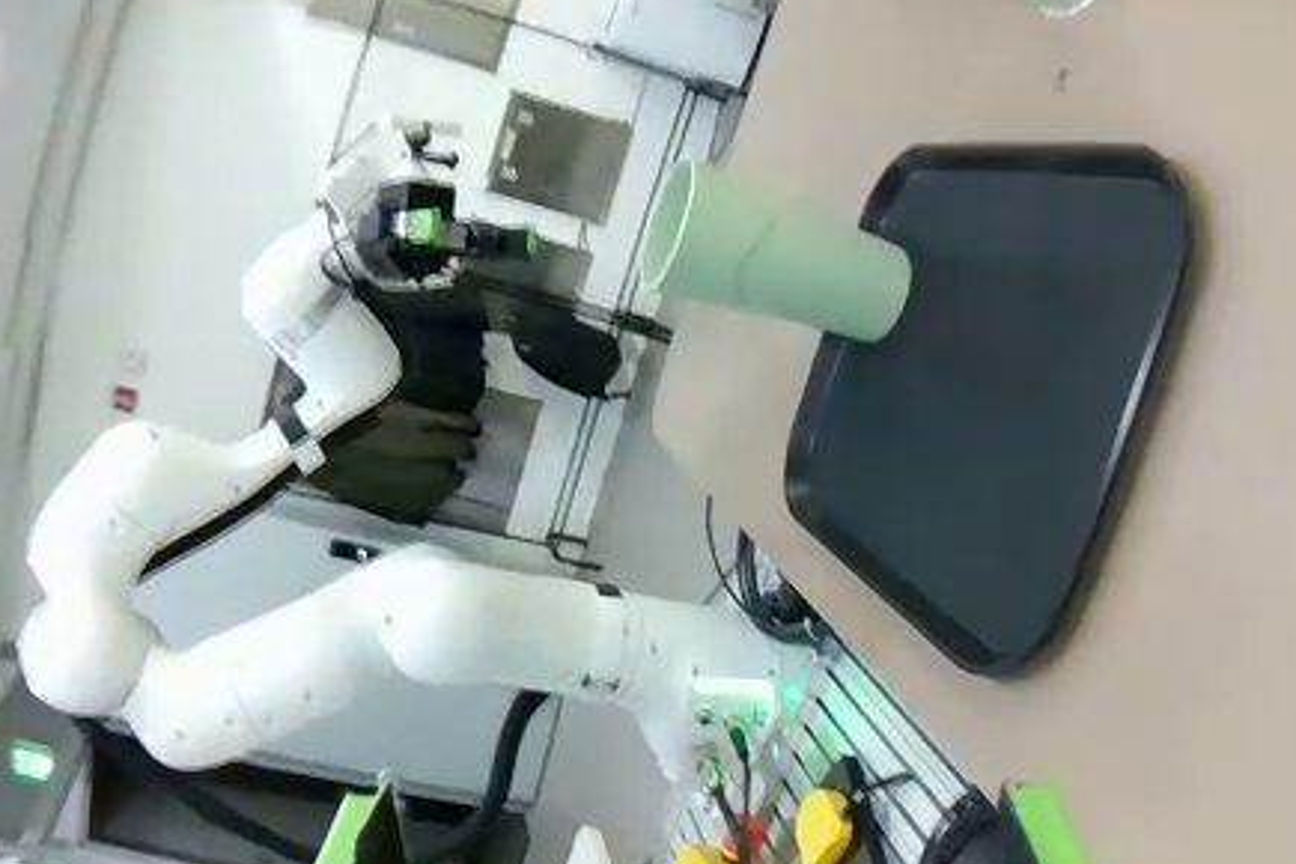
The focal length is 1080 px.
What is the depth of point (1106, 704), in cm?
42.7
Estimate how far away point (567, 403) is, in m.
4.460
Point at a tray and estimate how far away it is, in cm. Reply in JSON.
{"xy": [996, 391], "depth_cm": 55.5}
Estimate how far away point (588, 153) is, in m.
4.269
